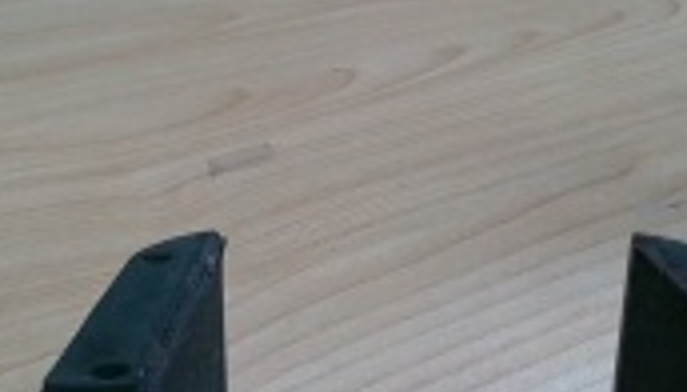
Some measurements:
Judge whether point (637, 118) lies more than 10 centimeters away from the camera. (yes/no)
yes
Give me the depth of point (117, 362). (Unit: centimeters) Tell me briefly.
Point (117, 362) sits 7 centimeters from the camera.
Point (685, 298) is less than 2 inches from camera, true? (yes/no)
no
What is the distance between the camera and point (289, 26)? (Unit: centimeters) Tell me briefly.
Point (289, 26) is at a depth of 35 centimeters.
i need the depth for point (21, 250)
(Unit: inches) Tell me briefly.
Point (21, 250) is at a depth of 9 inches.
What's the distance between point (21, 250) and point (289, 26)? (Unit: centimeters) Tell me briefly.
The distance separating point (21, 250) and point (289, 26) is roughly 16 centimeters.
